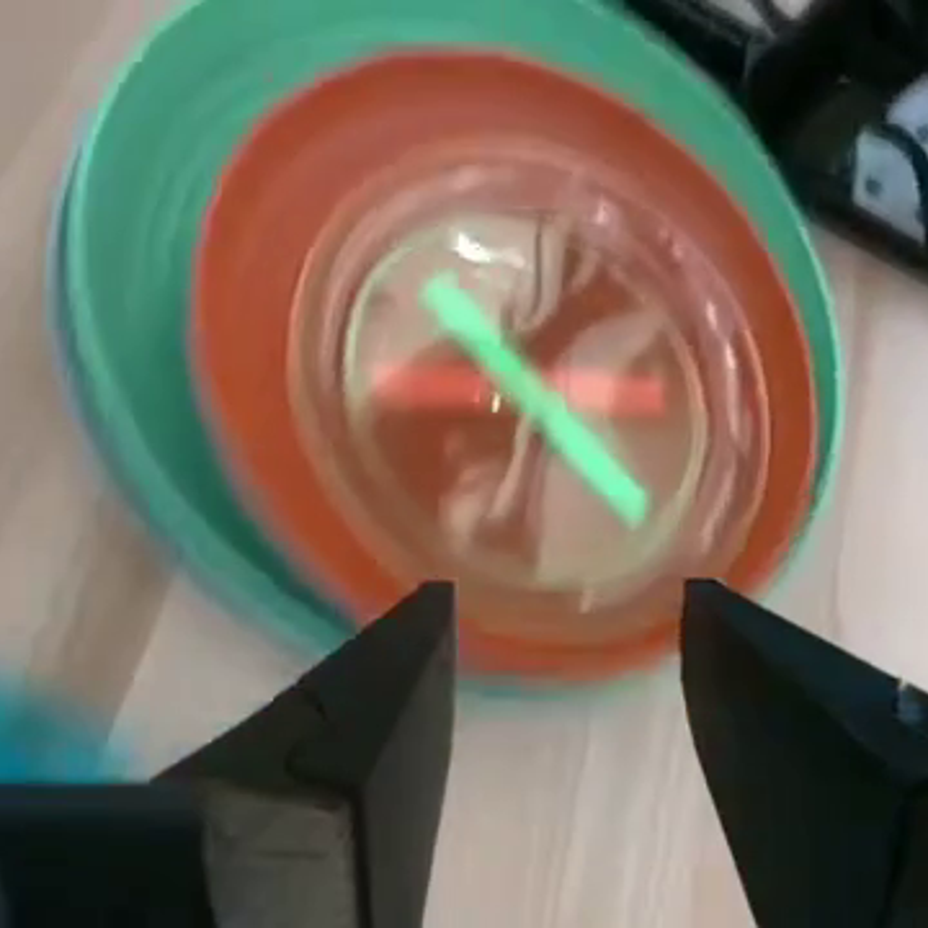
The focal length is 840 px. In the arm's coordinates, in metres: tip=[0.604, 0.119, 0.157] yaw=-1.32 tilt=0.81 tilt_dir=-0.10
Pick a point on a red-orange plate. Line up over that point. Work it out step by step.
Red-orange plate: pixel (331, 519)
Spot straight below the gripper: (345, 719)
Gap right in the picture ≈ -0.015 m
Gap up in the picture ≈ 0.041 m
Picture right, in the arm's axes = (cos(yaw), sin(yaw)) = (cos(-1.32), sin(-1.32)) = (0.248, -0.969)
Picture up, in the arm's axes = (-sin(yaw), cos(yaw)) = (0.969, 0.248)
Move = gap right × picture right + gap up × picture up = -0.015 × (0.248, -0.969) + 0.041 × (0.969, 0.248) = (0.036, 0.025) m
New position = tip + move = (0.604, 0.119) + (0.036, 0.025) = (0.640, 0.144) m
Length of the move = √(0.036² + 0.025²) = 0.044 m
Lined up to begin with (within 0.02 m)? 0.044 ≥ 0.02, so no
